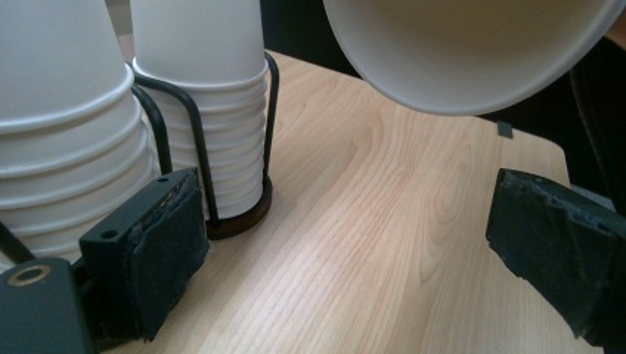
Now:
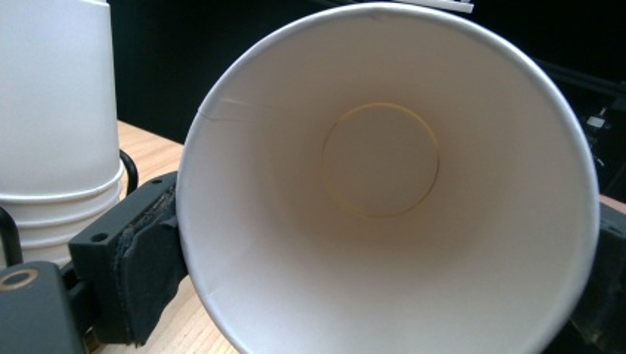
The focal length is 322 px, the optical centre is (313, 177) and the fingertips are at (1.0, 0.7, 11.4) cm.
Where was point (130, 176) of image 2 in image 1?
[273, 75]
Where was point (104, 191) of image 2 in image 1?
[253, 84]
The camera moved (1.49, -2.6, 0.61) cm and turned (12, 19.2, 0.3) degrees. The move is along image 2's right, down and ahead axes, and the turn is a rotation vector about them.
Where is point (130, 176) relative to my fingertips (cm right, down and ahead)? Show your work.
Same point in image 1: (273, 75)
Lens distortion: small
Corrected for the turn = (273, 75) rotated by (-12, -19.2, -0.3) degrees = (158, 140)
Shift in y = 140 - 176 = -36 px
Pixels from centre = 140 - 177 = -37 px
Depth = (focal length · move down - pixels from centre · move ahead) / shift = (322 · (-2.6) - (-37) · 0.61) / (-36) = (-837.2 - (-22.57)) / (-36) = -814.63 / (-36) = 22.6 cm
Right of the camera = (x - centre x) · depth / focal length = (130 - 313) · 22.6 / 322 = -12.8 cm
Down from the camera = (y - centre y) · depth / focal length = (176 - 177) · 22.6 / 322 = -0.1 cm
From the fingertips = (right, down, depth) - fingertips = (-12.8, -0.1, 22.6) - (1.0, 0.7, 11.4) = (-13.8, -0.8, 11.2) cm
Between the fingers? no
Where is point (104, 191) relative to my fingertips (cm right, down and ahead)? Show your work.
Same point in image 1: (253, 84)
Lens distortion: small
Corrected for the turn = (253, 84) rotated by (-12, -19.2, -0.3) degrees = (133, 148)
Shift in y = 148 - 191 = -43 px
Pixels from centre = 148 - 177 = -29 px
Depth = (focal length · move down - pixels from centre · move ahead) / shift = (322 · (-2.6) - (-29) · 0.61) / (-43) = (-837.2 - (-17.69)) / (-43) = -819.51 / (-43) = 19.1 cm
Right of the camera ≈ -12.6 cm
Down from the camera ≈ 0.8 cm
From the fingertips = (right, down, depth) - fingertips = (-12.6, 0.8, 19.1) - (1.0, 0.7, 11.4) = (-13.6, 0.1, 7.7) cm
Between the fingers? no
